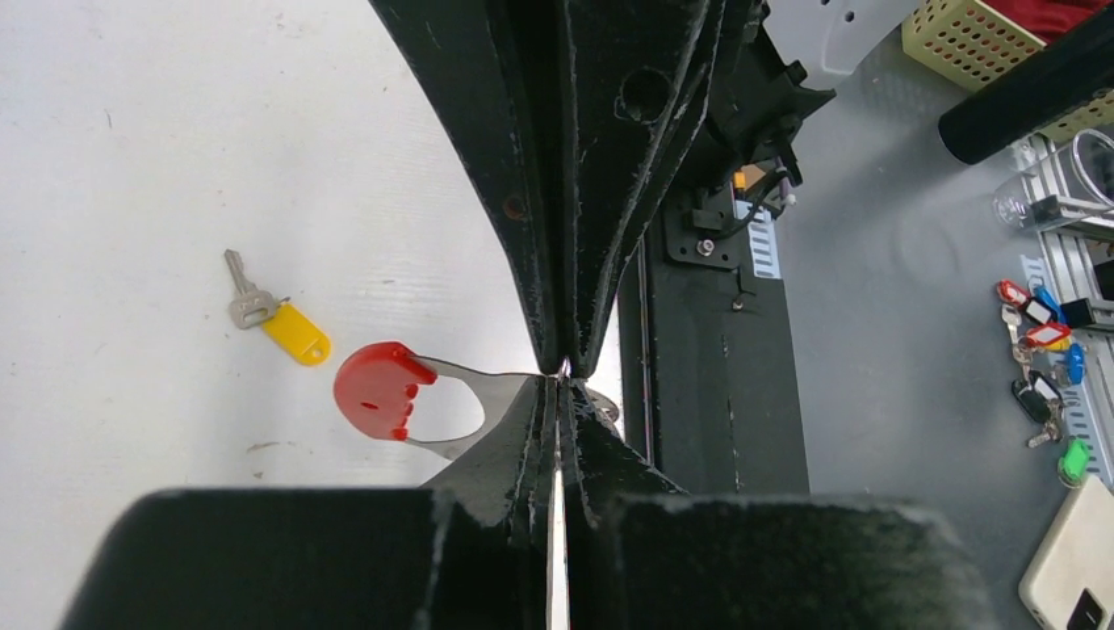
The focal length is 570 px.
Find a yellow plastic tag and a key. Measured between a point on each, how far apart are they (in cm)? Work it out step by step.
Yellow plastic tag: at (292, 331), depth ≈ 35.4 cm
Key: at (252, 307), depth ≈ 35.0 cm
Difference across the image ≈ 2.7 cm
Depth difference = 35.4 − 35.0 = 0.4 cm
Straight-line distance = √(difference across the image² + depth difference²) = √(2.7² + 0.4²) = 2.7 cm
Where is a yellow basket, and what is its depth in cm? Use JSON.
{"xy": [960, 38], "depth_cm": 61.7}
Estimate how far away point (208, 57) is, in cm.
39.2
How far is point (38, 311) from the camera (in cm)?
31.6
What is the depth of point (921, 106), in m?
0.644
